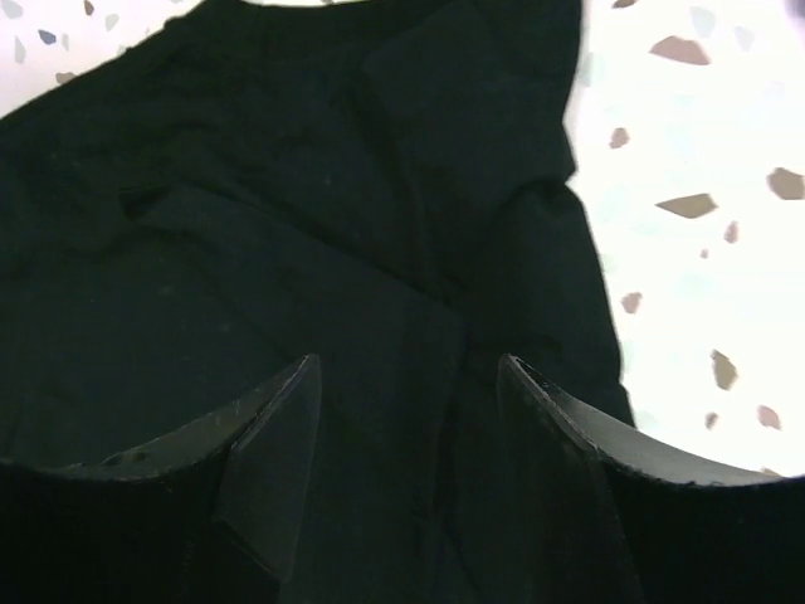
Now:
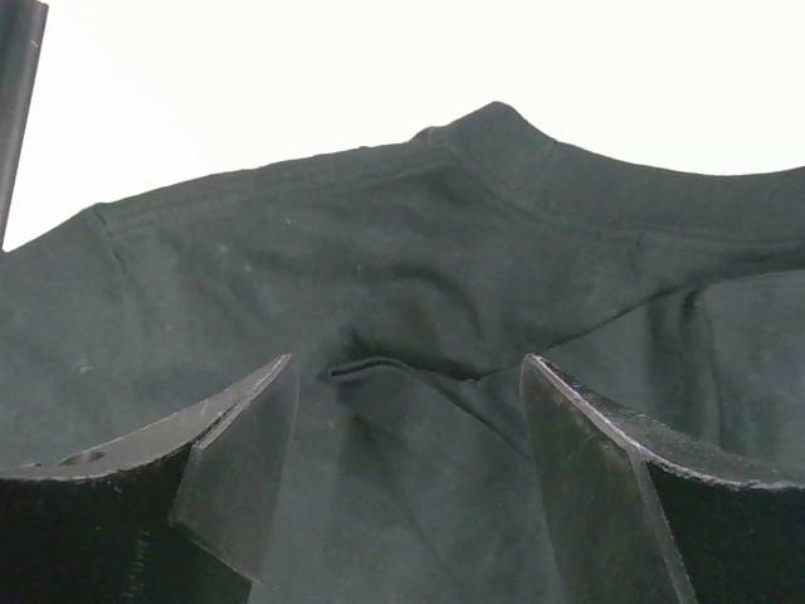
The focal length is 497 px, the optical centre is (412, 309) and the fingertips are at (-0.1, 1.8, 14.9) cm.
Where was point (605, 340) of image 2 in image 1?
[329, 129]
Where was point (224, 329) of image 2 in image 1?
[62, 208]
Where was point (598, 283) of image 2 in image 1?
[312, 94]
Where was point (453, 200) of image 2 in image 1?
[200, 69]
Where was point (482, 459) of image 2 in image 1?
[252, 230]
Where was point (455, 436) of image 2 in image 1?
[229, 220]
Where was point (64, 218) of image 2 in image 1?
out of view
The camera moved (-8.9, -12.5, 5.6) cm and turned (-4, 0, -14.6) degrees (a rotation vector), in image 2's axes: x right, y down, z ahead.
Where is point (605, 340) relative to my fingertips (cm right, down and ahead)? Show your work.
Same point in image 1: (329, 129)
Lens distortion: small
Corrected for the turn = (329, 129) rotated by (4, 0, 14.6) degrees = (380, 73)
Parallax in y = 73 - 340 = -267 px
Pixels from centre = 73 - 309 = -236 px
Depth = (focal length * move down - pixels from centre * move ahead) / parallax = (497 * (-12.5) - (-236) * 5.6) / (-267) = (-6212.5 - (-1321.6)) / (-267) = -4890.9 / (-267) = 18.3 cm
Right of the camera = (x - centre x) * depth / focal length = (605 - 412) * 18.3 / 497 = 7.1 cm
Down from the camera = (y - centre y) * depth / focal length = (340 - 309) * 18.3 / 497 = 1.1 cm
From the fingertips = (right, down, depth) - fingertips = (7.1, 1.1, 18.3) - (-0.1, 1.8, 14.9) = (7.2, -0.7, 3.4) cm
Between the fingers? no
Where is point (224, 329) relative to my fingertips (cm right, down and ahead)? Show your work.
Same point in image 1: (62, 208)
Lens distortion: small
Corrected for the turn = (62, 208) rotated by (4, 0, 14.6) degrees = (96, 84)
Parallax in y = 84 - 329 = -245 px
Pixels from centre = 84 - 309 = -225 px
Depth = (focal length * move down - pixels from centre * move ahead) / parallax = (497 * (-12.5) - (-225) * 5.6) / (-245) = (-6212.5 - (-1260)) / (-245) = -4952.5 / (-245) = 20.2 cm
Right of the camera = (x - centre x) * depth / focal length = (224 - 412) * 20.2 / 497 = -7.6 cm
Down from the camera = (y - centre y) * depth / focal length = (329 - 309) * 20.2 / 497 = 0.8 cm
From the fingertips = (right, down, depth) - fingertips = (-7.6, 0.8, 20.2) - (-0.1, 1.8, 14.9) = (-7.5, -1.0, 5.3) cm
Between the fingers? no
